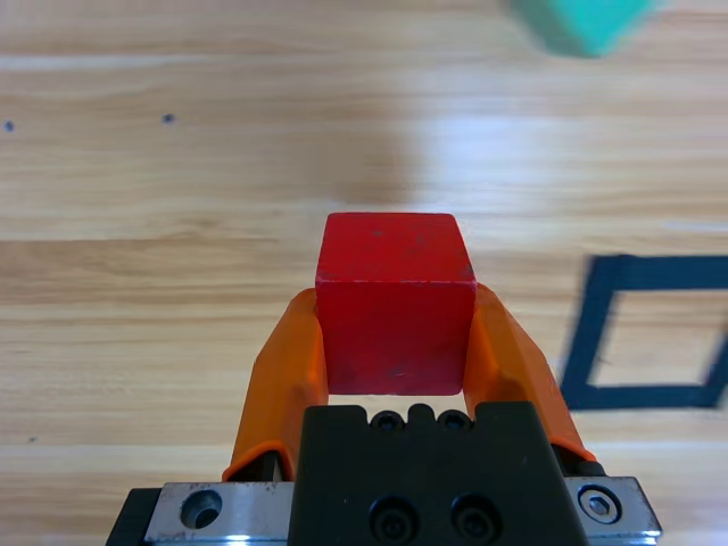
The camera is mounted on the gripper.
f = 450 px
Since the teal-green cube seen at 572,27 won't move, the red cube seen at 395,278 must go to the right in the image to meet it.
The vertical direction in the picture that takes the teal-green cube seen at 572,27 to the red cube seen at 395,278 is down.
